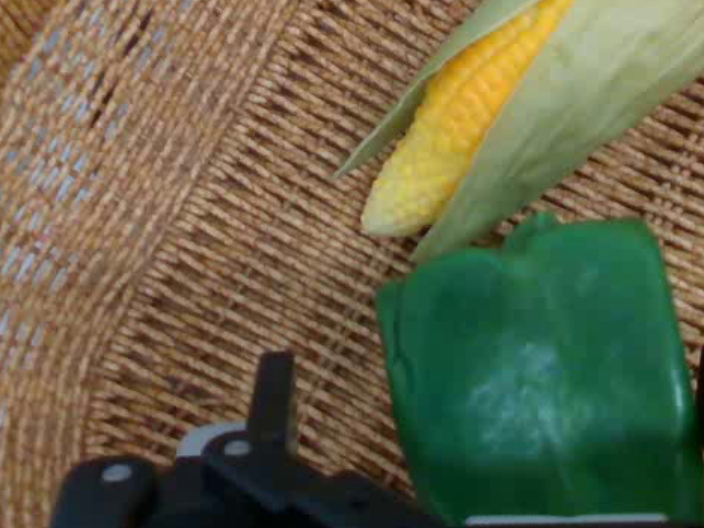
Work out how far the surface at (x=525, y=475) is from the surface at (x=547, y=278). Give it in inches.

1.5 in

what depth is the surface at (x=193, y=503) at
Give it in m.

0.131 m

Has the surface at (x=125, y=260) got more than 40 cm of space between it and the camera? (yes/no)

No

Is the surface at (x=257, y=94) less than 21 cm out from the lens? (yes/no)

No

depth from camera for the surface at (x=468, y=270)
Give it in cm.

18.8 cm

